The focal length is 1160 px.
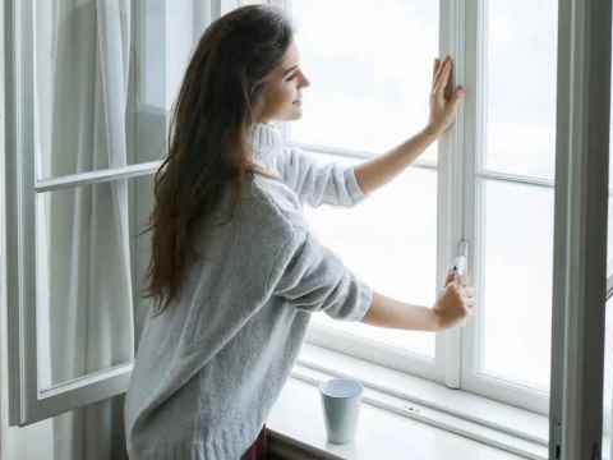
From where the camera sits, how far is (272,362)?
2.06 meters

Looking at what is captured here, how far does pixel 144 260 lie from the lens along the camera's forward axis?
2372 mm

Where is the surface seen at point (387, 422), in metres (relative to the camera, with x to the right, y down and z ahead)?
(0.16, 0.39, 2.34)

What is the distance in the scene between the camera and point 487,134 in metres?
2.25

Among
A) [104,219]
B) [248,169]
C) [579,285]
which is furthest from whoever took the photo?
[104,219]

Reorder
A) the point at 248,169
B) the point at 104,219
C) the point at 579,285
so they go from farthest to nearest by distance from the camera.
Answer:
1. the point at 104,219
2. the point at 248,169
3. the point at 579,285

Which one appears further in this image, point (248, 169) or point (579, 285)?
point (248, 169)

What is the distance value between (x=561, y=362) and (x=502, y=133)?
81cm

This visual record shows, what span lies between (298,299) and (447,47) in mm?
615

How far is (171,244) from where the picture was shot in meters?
1.98

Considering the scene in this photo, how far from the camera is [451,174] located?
2.29 meters

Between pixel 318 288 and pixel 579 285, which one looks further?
pixel 318 288

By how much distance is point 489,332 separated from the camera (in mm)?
2339

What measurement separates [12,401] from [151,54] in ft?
2.39

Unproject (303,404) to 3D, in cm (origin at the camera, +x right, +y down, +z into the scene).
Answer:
(-1, 37, 247)

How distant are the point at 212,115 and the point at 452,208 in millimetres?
596

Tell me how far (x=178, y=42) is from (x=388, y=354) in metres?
0.81

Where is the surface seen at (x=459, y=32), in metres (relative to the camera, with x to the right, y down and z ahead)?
(0.29, -0.38, 2.23)

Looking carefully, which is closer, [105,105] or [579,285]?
[579,285]

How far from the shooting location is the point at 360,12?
8.05 feet

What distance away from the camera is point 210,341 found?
6.40ft

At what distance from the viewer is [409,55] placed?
2376 mm

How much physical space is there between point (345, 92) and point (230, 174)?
704mm
